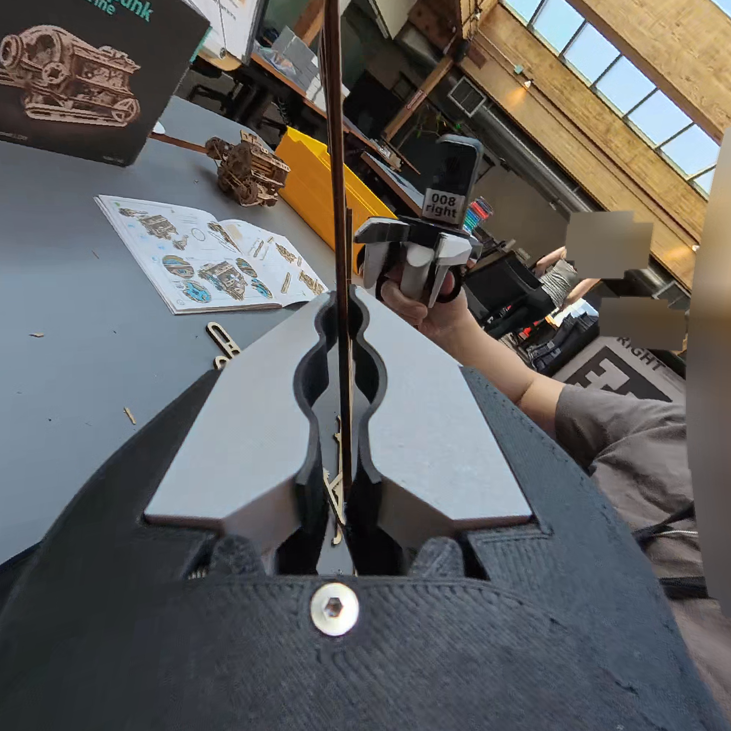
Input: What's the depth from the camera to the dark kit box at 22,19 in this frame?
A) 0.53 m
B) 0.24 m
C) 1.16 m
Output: B)
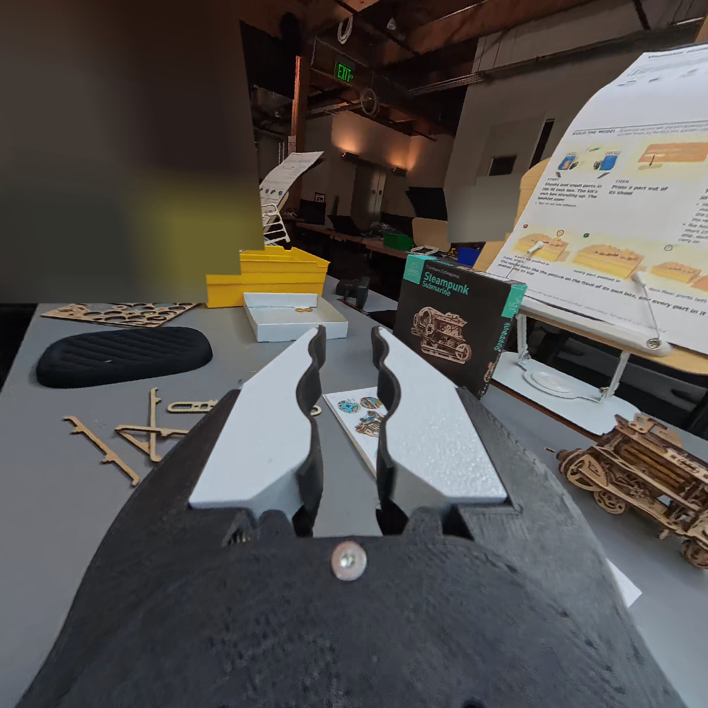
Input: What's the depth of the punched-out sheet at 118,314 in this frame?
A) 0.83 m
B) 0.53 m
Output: B)
